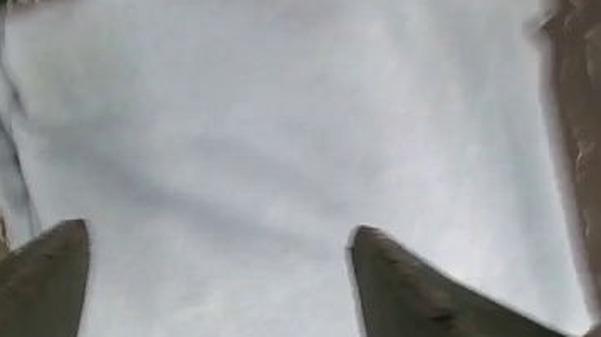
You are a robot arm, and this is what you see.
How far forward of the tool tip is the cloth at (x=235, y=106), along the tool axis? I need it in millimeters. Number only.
114
